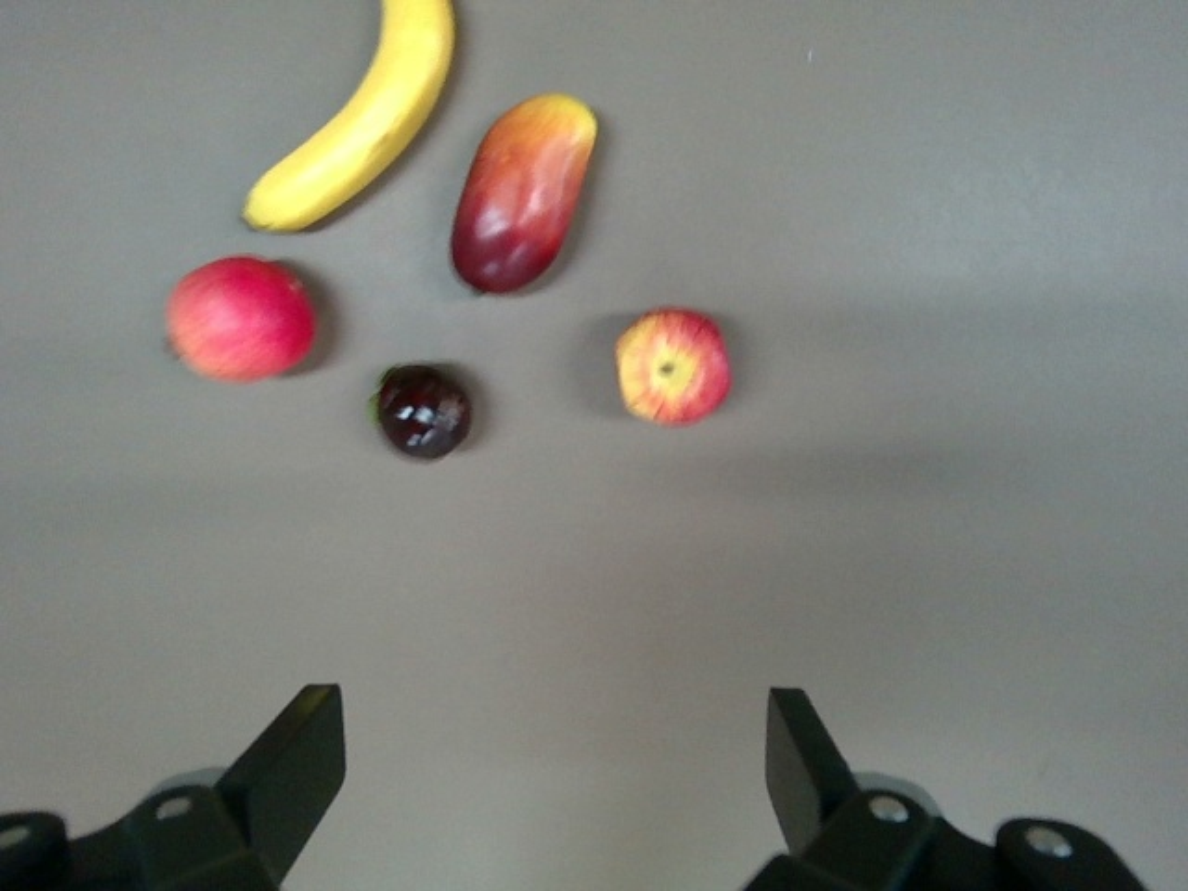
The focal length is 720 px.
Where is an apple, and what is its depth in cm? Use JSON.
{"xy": [674, 362], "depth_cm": 40.7}
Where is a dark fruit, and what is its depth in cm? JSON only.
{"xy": [422, 407], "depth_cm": 43.1}
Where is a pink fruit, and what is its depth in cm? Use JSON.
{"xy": [242, 320], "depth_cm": 40.9}
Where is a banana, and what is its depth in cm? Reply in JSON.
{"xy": [374, 129], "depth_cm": 40.9}
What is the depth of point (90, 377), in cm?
48.4
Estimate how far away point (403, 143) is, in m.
0.426
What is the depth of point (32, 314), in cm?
47.5
